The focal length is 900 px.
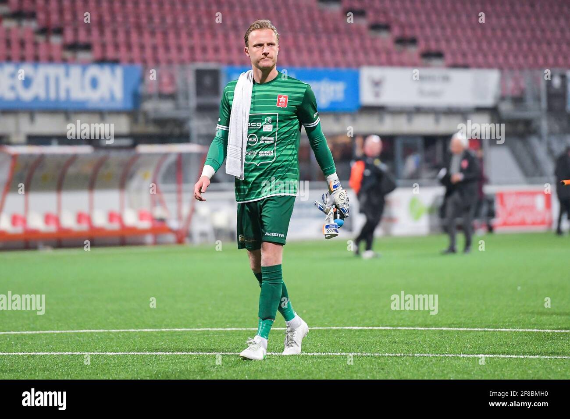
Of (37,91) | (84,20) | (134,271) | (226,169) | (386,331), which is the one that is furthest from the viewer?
(84,20)

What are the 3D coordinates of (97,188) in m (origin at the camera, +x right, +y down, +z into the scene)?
(-4.62, -0.53, 22.30)

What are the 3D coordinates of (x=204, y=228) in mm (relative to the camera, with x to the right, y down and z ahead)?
(-2005, 462, 22375)

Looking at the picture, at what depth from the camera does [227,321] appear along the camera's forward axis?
7816mm

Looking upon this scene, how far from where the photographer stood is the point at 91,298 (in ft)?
32.9

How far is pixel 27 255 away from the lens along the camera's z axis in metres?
18.7

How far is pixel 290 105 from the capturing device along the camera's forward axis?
5.71 m

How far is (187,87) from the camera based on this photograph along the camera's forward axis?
76.2 ft

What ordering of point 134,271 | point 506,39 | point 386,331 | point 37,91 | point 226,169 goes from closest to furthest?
point 226,169, point 386,331, point 134,271, point 37,91, point 506,39

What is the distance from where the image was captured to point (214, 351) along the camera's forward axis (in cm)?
599

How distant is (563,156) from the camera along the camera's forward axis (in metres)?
22.1

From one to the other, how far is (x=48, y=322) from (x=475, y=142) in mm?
20735

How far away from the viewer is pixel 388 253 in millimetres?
17172

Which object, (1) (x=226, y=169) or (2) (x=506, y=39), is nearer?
(1) (x=226, y=169)

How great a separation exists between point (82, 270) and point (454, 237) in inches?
261

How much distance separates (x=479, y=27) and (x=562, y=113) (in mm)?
5739

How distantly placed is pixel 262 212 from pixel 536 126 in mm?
22907

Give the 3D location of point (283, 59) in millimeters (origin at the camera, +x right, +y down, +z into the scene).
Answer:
(-46, -4458, 26875)

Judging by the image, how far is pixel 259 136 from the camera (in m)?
5.72

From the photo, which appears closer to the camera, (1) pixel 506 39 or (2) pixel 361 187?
(2) pixel 361 187

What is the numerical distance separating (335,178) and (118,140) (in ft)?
61.5

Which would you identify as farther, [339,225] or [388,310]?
[388,310]

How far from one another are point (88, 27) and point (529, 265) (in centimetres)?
1674
